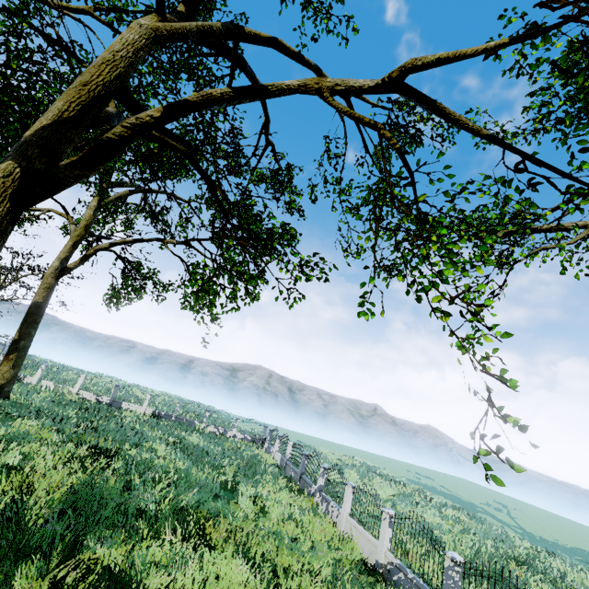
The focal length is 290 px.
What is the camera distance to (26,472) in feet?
33.4

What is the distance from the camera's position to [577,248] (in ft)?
60.6

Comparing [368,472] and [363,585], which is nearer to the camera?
[363,585]

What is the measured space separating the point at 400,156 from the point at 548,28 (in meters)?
3.37

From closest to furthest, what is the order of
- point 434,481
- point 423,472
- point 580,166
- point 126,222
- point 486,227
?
point 580,166, point 486,227, point 126,222, point 434,481, point 423,472

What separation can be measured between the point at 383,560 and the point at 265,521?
5154mm

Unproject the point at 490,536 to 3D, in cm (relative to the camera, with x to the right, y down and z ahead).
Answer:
(1492, 1843, 2247)

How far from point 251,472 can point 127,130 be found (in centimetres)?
2047

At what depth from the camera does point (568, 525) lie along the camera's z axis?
150 feet

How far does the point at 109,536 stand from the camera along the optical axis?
8.06m

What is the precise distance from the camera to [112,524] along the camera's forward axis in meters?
9.23

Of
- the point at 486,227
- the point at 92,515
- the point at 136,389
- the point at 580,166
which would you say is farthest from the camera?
the point at 136,389

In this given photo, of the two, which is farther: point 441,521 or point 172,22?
point 441,521

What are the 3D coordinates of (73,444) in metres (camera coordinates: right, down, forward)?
(-10.74, 7.30, 14.30)

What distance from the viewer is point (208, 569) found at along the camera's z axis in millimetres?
8547

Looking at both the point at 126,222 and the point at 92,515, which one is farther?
the point at 126,222

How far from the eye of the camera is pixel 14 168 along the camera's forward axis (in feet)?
18.6

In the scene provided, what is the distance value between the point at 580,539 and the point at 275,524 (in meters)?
47.2

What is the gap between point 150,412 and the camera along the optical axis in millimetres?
28828

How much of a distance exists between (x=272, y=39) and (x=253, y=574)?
55.8 ft

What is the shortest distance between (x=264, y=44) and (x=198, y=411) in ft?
140

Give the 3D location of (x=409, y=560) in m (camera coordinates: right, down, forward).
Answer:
(5.15, 11.83, 13.12)

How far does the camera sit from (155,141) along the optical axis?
22.6 feet
